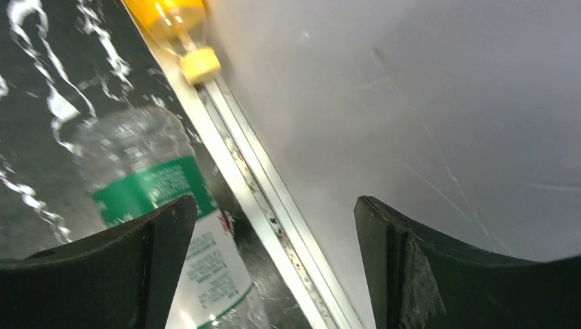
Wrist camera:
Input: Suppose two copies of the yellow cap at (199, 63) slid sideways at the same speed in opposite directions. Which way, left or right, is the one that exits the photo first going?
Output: left
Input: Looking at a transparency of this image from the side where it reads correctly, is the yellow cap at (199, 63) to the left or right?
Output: left
